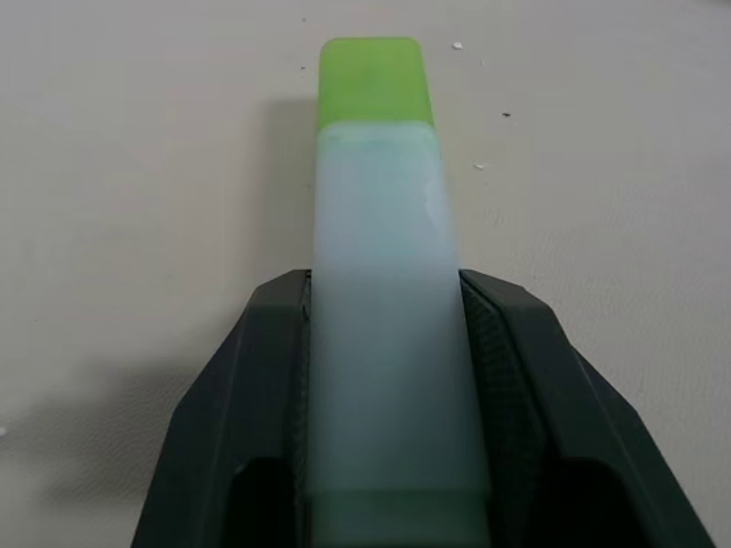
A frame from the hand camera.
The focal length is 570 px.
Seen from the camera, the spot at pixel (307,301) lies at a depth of 8.7 cm.
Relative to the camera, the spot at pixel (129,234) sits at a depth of 11.6 cm.
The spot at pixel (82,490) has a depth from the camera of 8.8 cm.
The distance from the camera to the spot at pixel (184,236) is 11.6 cm.
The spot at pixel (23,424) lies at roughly 9.3 cm from the camera.
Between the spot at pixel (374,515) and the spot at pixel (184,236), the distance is 7.0 cm.
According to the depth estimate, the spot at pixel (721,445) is 9.6 cm from the camera.
